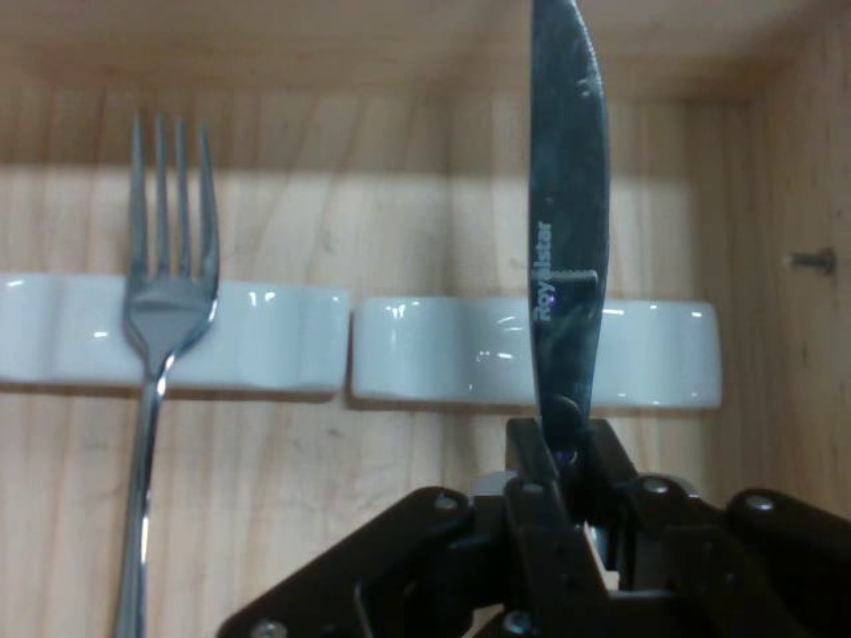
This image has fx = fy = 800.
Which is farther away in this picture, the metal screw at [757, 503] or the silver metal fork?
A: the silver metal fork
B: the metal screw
A

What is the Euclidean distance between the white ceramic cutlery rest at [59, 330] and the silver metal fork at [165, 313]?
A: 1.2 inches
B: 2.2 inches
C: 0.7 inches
A

